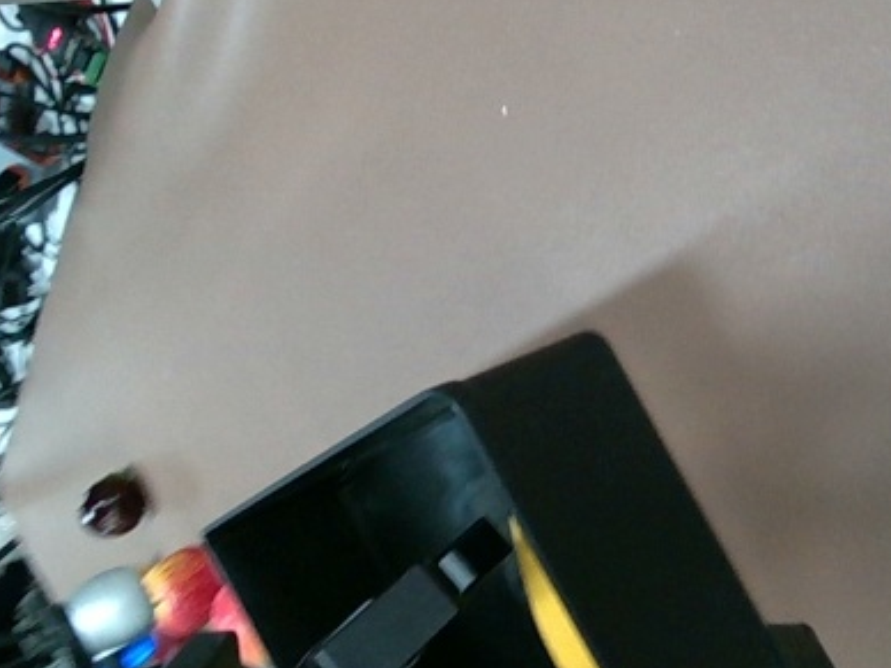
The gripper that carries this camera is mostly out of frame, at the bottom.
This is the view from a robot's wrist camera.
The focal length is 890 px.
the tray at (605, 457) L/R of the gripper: right
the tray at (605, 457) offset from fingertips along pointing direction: 22.5 cm
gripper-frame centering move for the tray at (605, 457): right 3.1 cm, then down 2.7 cm
